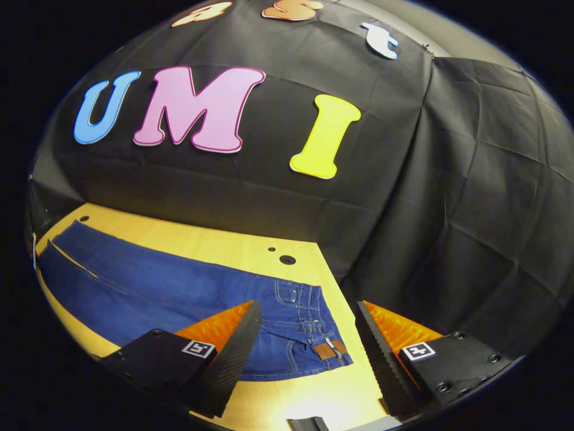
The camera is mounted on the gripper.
What distance is the waist at [311, 336] from the camera at (cm)? 32.3 centimeters
what is distance between the black cloth wall at [461, 179] and point [178, 188]
Report lengths in cm. 108.5 centimeters
Estimate how far the waist at [311, 336] lies from the jeans at [162, 293] in the physical scene. Report lengths in cm. 35.0 centimeters
What's the distance from my viewpoint to the jeans at [162, 293] (cm)? 34.0 centimeters
Let me know the depth of the black cloth wall at [461, 179]. Report lengths in cm. 51.8 centimeters
Which is closest to the camera between point [376, 340] and point [334, 282]? Point [376, 340]
distance camera point [347, 149]
Report lengths in cm. 64.3 centimeters
distance camera point [324, 282]
Report lengths in cm. 57.0 centimeters
